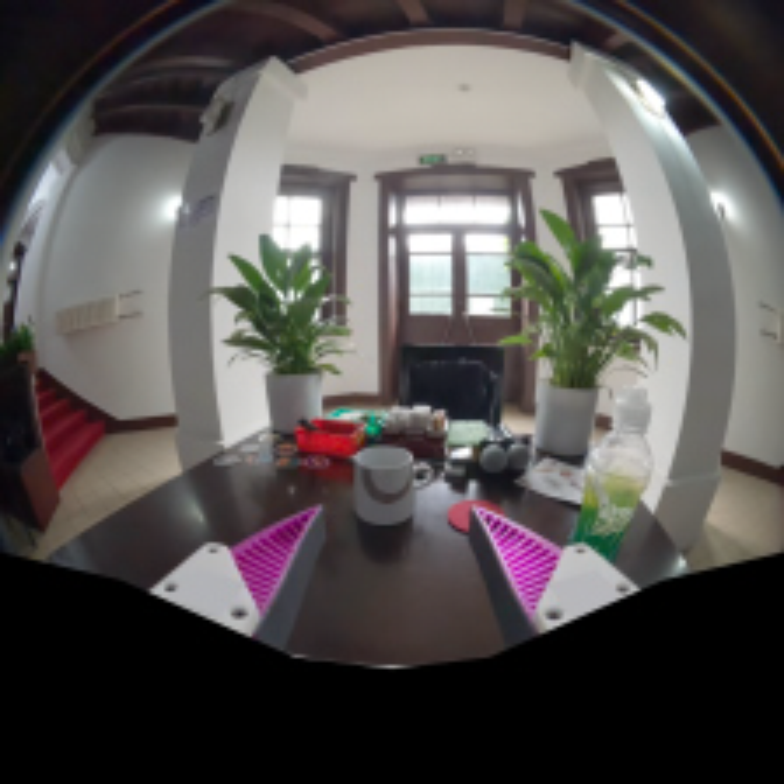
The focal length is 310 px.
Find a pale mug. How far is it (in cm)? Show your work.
Pixel: (386, 484)
Opposite edges: (355, 486), (411, 486)
Size in the image = 411 - 355 = 56 px
Real size ≈ 7.7 cm
Depth = focal length × real size / size in the image = 310 × 7.7 / 56 = 42.6 cm
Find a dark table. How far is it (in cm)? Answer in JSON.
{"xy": [351, 596], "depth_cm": 26.7}
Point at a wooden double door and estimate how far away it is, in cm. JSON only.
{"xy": [456, 281], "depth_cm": 359.2}
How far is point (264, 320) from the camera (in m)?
0.685
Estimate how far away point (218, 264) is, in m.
1.180
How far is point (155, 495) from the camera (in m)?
0.401
